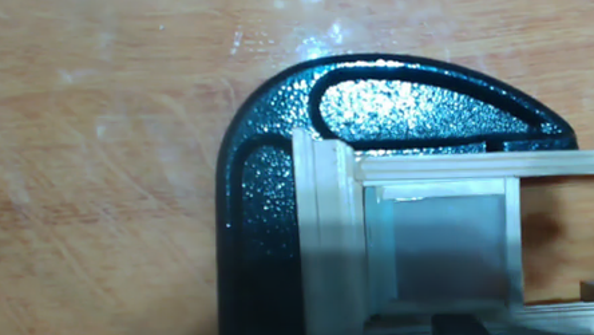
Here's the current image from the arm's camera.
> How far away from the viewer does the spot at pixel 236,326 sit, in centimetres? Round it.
Around 23 centimetres.
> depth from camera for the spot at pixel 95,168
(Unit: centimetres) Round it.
Around 25 centimetres.
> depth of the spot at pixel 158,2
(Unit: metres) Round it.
Around 0.25 metres.
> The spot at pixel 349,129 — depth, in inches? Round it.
Around 9 inches.
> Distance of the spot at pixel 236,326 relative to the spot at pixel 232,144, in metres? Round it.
Around 0.07 metres.
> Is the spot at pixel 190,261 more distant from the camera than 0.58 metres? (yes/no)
No.
